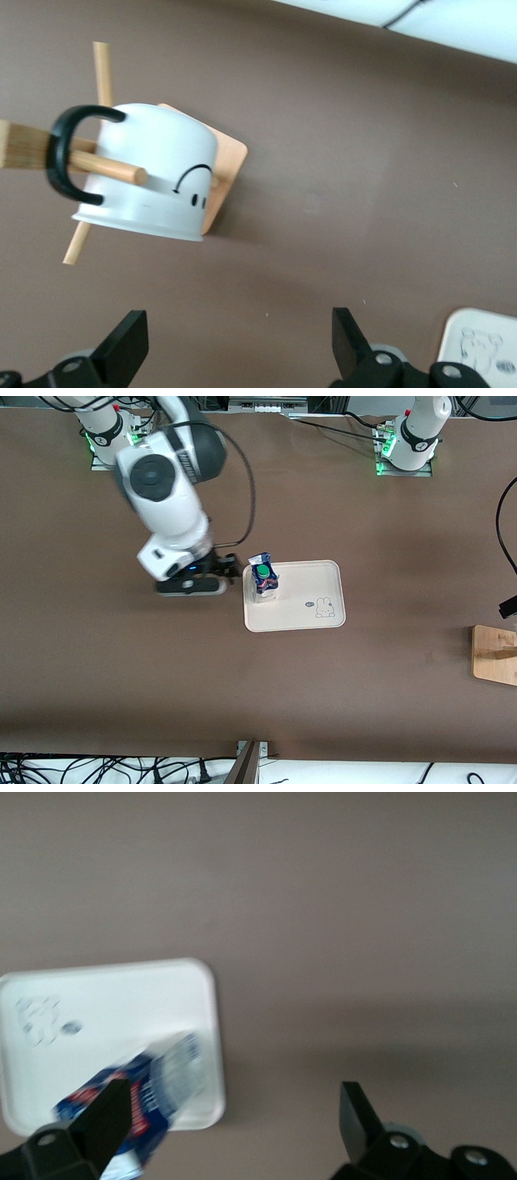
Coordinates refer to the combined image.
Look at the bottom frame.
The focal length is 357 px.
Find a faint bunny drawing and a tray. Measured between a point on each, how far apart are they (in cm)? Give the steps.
Faint bunny drawing: pixel (40, 1019), depth ≈ 47.4 cm
Tray: pixel (105, 1005), depth ≈ 46.4 cm
Gap across the image ≈ 9.5 cm
Depth gap = 47.4 - 46.4 = 1.0 cm
Total distance = sqrt(gap across the image^2 + depth gap^2) = sqrt(9.5^2 + 1.0^2) = 9.6 cm
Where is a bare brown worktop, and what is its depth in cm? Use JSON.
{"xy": [352, 903], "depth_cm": 43.0}
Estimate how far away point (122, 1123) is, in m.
0.144
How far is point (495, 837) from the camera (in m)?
0.410
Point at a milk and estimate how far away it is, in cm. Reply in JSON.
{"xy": [153, 1092], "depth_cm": 31.4}
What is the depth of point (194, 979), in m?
0.450
